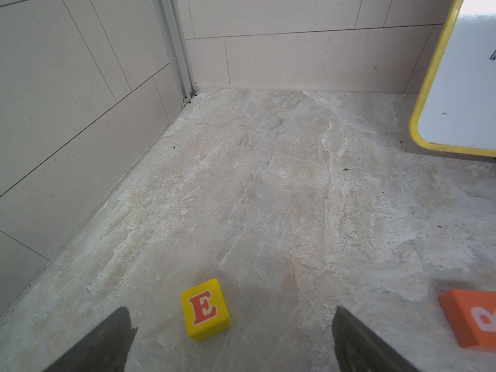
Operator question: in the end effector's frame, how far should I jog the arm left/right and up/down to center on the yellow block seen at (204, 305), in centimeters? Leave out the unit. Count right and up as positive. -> [-1.9, -4.1]
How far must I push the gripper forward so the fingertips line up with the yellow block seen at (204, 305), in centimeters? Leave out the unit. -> 3.4
